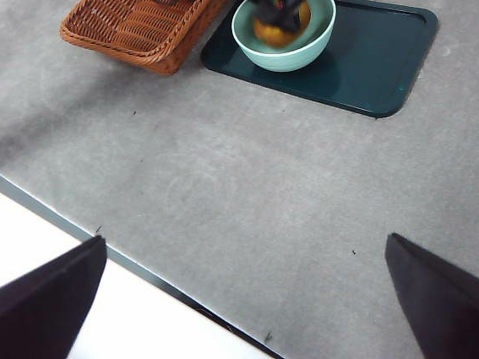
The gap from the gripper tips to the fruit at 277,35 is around 35.6cm.
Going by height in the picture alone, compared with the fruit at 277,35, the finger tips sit lower.
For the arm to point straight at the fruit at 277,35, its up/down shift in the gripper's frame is 4.3cm up.
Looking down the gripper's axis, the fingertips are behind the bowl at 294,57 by 32.1cm.
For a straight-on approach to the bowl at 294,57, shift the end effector 5.3cm right and 2.2cm up.
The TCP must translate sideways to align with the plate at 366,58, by 14.1cm right.
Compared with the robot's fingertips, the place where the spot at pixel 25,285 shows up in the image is lower.
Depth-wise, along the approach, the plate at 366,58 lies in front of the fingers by 35.6cm.
